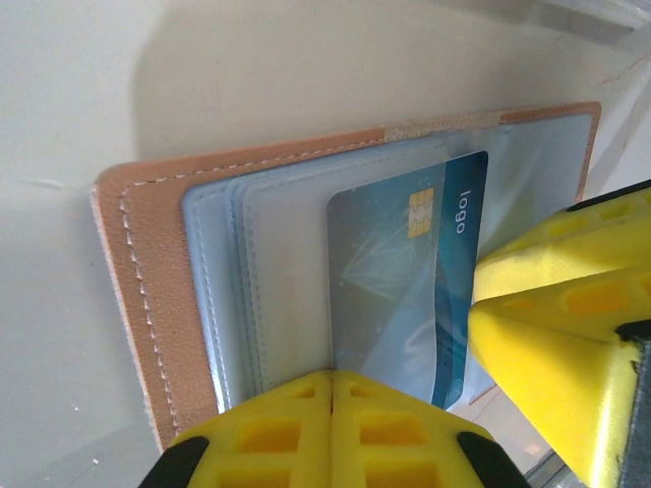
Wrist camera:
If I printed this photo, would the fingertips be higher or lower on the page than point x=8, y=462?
higher
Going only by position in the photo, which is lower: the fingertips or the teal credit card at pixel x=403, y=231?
the fingertips
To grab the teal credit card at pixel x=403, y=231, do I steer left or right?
right
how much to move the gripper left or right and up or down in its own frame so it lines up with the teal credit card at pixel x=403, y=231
right by 0.016m, then up by 0.035m
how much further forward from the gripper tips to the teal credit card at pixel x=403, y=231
approximately 0.014m
